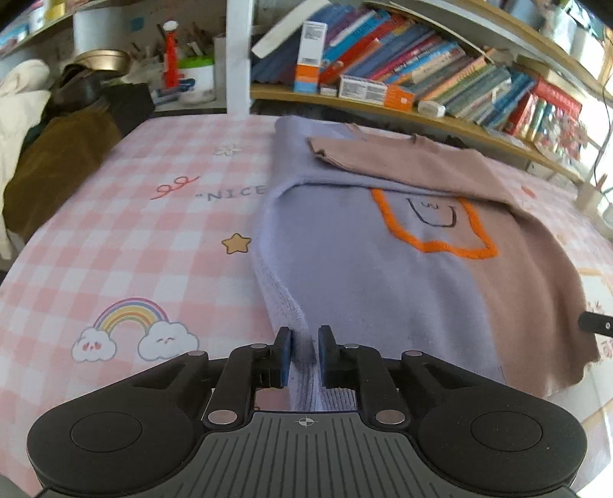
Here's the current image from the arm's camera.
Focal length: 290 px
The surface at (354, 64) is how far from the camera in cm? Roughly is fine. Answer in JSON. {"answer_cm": 45}
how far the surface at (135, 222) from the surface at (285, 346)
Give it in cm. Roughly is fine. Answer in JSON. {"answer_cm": 22}
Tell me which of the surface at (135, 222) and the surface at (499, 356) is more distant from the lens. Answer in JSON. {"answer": "surface at (135, 222)"}
